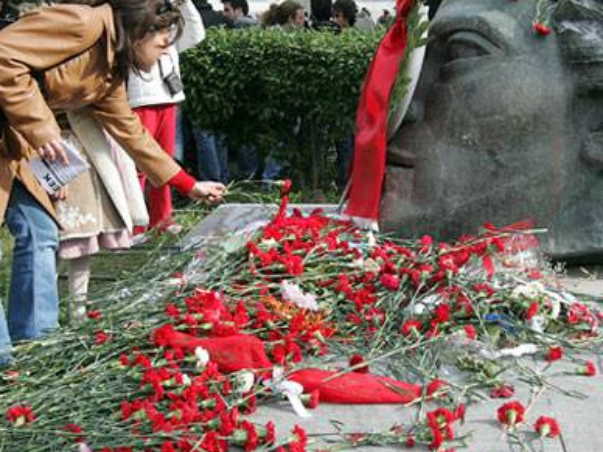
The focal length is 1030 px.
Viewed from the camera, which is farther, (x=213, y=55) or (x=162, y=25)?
(x=213, y=55)

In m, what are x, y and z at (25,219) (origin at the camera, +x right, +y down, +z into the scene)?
(-0.98, -0.02, 3.64)

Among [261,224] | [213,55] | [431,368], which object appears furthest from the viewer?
[213,55]

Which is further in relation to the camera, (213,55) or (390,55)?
(213,55)

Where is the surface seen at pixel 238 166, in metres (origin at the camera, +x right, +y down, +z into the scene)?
(-0.56, -0.53, 9.15)

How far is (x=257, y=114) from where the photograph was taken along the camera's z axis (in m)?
8.01

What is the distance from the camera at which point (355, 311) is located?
340 cm

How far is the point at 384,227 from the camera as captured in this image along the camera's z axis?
13.4ft

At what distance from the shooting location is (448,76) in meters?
3.99

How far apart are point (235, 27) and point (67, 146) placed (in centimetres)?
611

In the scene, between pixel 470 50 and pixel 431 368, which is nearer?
pixel 431 368

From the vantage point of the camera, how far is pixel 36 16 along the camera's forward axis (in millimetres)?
3386

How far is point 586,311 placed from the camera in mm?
3378

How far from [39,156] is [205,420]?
1.36 m

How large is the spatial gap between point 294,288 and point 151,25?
1033 mm

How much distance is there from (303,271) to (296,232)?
37 cm

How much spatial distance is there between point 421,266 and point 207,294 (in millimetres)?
774

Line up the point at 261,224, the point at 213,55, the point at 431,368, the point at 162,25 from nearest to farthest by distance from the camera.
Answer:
the point at 431,368 → the point at 162,25 → the point at 261,224 → the point at 213,55

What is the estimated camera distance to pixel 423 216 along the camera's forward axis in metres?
4.00

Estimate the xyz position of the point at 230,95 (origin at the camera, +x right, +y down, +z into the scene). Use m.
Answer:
(-0.55, -1.01, 7.92)

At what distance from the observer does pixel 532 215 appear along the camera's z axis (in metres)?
3.91

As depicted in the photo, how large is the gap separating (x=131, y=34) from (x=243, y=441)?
5.35ft

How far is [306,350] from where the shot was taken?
123 inches
